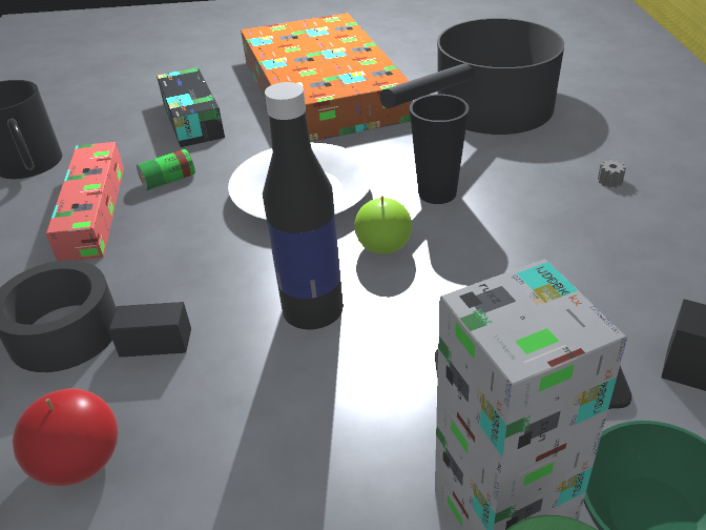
How far into the scene is the pot @ x=493, y=88, counting from the camera, in millimetres?

896 mm

Camera-to-spot at pixel x=333, y=149 range, in millimetres?

893 mm

What is the depth value of the mug @ x=14, y=128, in millimetres?

852 mm

